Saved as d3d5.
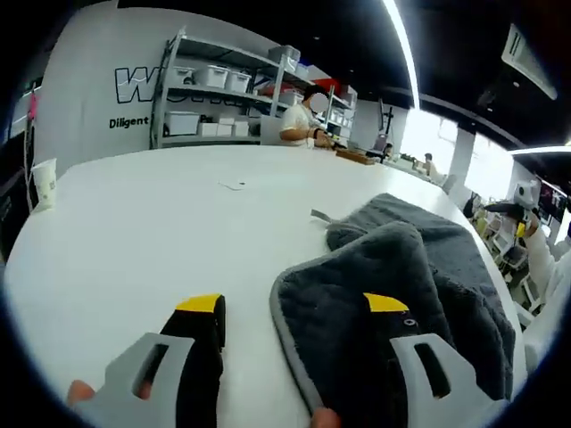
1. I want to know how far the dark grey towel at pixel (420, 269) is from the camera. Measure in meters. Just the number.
0.12
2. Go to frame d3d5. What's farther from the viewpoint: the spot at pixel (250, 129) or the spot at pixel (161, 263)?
spot at pixel (250, 129)
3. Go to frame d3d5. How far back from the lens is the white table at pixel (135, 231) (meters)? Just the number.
0.16
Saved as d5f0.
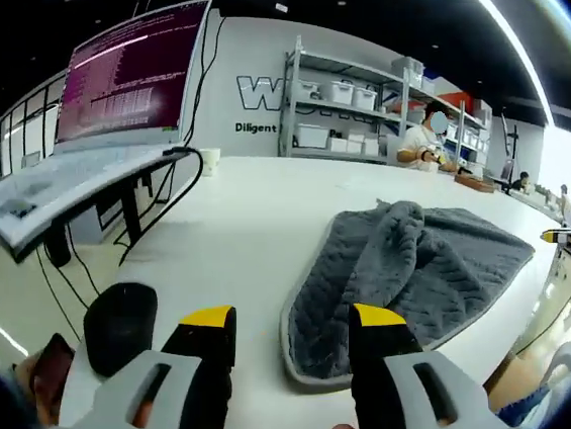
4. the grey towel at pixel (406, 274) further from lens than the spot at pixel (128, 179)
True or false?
True
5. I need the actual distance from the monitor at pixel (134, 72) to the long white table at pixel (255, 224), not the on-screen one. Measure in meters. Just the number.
0.33
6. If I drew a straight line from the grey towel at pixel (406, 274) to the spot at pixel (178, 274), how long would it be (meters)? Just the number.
0.25
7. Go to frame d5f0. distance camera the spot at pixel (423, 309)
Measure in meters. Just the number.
0.17
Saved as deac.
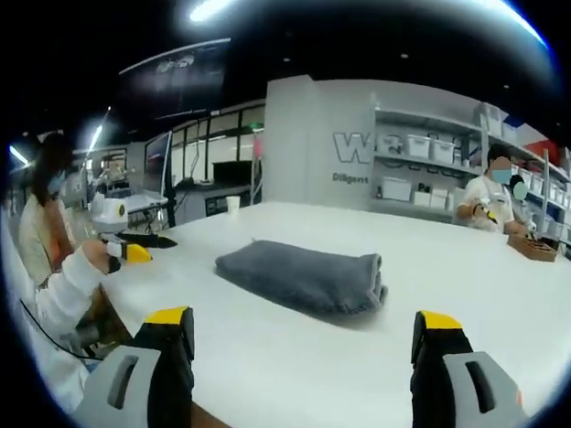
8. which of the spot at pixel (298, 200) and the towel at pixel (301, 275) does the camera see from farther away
spot at pixel (298, 200)
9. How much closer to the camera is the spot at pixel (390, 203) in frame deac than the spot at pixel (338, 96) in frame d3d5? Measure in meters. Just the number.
2.35
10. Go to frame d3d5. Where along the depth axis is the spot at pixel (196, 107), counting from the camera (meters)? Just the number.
2.04
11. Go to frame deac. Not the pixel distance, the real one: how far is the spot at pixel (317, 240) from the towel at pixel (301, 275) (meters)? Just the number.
0.29
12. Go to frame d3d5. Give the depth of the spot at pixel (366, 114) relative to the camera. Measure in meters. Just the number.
5.29
